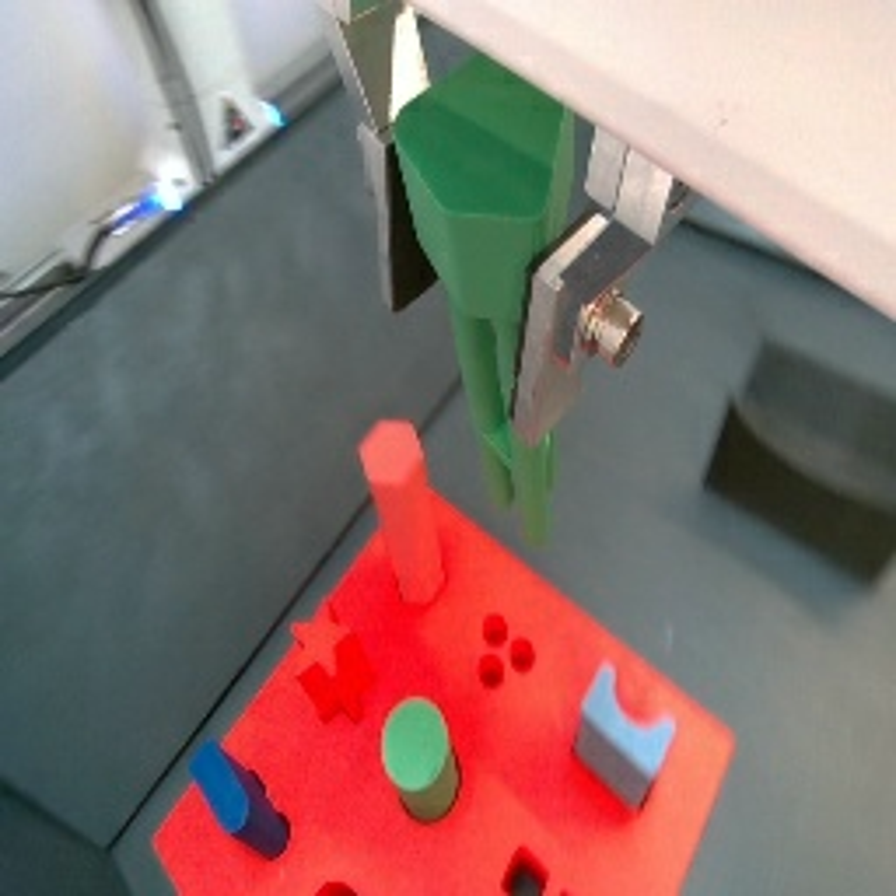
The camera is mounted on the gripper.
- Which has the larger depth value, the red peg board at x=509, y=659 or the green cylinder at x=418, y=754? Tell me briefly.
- The red peg board is the more distant one.
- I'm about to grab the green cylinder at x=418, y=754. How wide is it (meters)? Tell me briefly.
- It's about 0.031 m across.
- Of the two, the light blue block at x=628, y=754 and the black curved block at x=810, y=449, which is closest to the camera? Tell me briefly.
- The nearer one is the light blue block.
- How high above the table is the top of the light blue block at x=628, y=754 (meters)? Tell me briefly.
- Its top is 0.100 m up.
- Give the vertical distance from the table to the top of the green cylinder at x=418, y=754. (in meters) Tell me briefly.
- Its top is 0.099 m up.
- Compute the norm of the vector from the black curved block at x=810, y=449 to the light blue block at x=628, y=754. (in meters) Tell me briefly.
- I get 0.284 m.
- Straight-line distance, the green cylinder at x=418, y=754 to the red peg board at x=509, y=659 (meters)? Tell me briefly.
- They're about 0.088 m apart.
